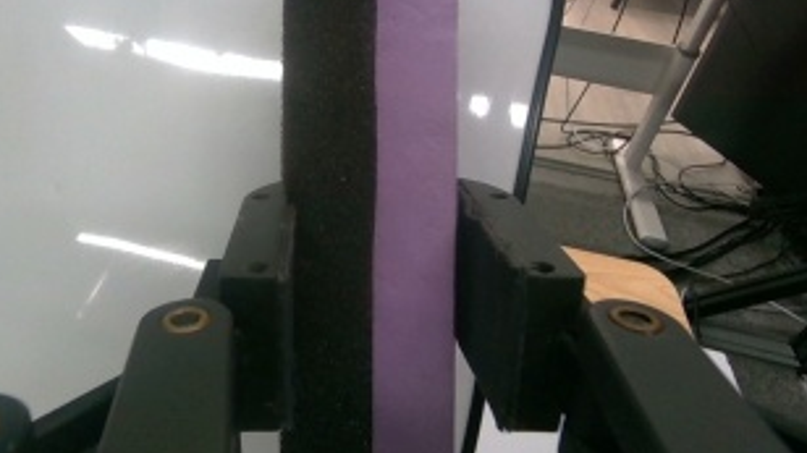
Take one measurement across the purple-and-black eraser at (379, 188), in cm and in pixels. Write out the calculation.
True span ≈ 2.7 cm
Edges: (285, 188), (453, 189)
Span in the image = √((453 − 285)² + (189 − 188)²) = 168 px
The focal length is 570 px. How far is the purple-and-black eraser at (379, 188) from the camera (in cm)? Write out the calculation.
Depth = focal length × true span ÷ span in the image = 570 × 2.7 ÷ 168 = 9.2 cm
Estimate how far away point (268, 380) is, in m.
0.08
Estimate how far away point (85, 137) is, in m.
0.16
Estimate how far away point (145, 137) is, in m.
0.16
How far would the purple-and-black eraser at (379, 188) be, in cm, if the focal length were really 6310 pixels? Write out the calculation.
Depth = focal length × true span ÷ span in the image = 6310 × 2.7 ÷ 168 = 101.4 cm
